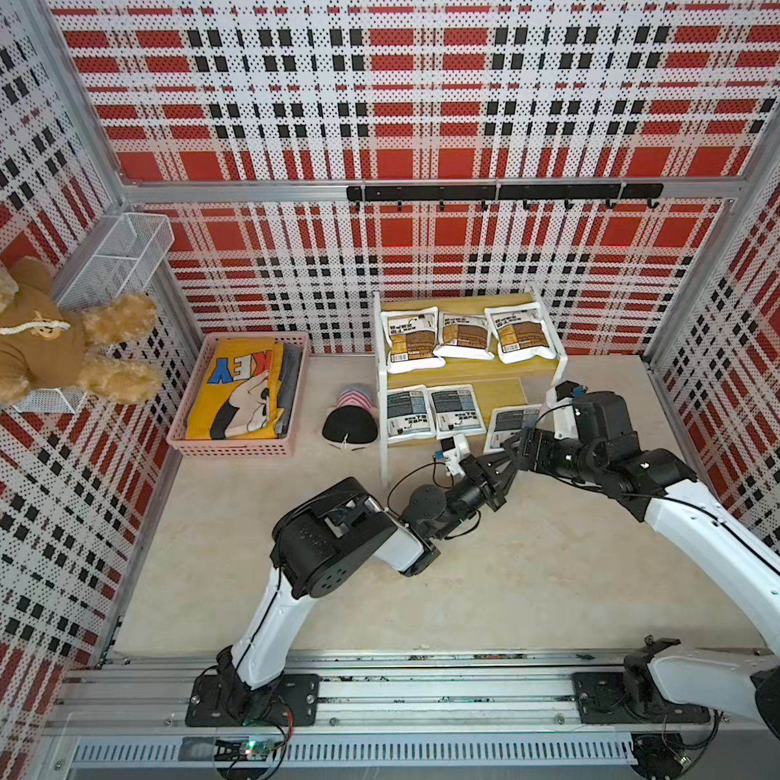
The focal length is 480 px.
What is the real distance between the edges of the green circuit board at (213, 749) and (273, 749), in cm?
11.5
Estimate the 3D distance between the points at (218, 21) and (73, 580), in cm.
92.3
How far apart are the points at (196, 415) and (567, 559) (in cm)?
83.3
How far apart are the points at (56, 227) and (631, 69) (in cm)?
97.1
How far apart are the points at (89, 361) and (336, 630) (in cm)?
57.5
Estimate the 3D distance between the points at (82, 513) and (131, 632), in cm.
22.5
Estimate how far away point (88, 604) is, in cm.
83.4
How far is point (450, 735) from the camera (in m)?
0.725
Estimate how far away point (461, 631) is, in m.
0.823
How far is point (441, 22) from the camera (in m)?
0.730
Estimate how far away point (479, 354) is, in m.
0.752
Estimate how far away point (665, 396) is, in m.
1.215
